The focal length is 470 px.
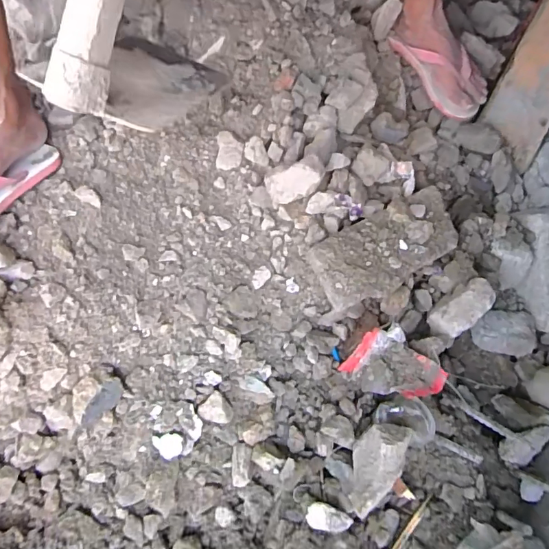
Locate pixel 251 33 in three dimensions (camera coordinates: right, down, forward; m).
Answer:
(-0.038, -0.396, 0.767)

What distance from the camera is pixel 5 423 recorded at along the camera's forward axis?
2.050ft

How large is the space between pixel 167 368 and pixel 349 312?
278mm

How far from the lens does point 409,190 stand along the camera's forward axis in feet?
2.388

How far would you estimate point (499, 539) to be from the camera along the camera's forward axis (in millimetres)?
583

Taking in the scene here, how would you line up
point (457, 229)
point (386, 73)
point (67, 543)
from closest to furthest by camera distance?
point (67, 543) < point (457, 229) < point (386, 73)

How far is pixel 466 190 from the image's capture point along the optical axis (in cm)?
77.7

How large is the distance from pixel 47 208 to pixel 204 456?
1.327 ft

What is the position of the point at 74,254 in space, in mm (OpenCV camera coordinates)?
(-273, -27, 637)

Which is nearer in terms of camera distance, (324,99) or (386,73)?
(324,99)

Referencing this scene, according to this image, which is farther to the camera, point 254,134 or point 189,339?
point 254,134

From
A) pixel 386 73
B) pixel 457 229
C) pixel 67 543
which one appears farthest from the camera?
pixel 386 73

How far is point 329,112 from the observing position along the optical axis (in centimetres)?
72.1

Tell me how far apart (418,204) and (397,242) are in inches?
2.56

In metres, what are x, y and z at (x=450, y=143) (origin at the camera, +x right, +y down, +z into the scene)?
(0.306, -0.229, 0.814)

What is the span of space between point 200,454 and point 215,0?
72.2cm

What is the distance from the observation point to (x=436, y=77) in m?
0.800

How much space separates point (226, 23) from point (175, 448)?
666 millimetres

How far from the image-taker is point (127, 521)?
0.625 m

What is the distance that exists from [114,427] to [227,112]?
1.649 ft

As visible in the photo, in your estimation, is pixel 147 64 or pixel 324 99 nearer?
pixel 147 64

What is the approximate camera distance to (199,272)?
0.680 metres

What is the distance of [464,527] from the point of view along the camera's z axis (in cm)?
63.8
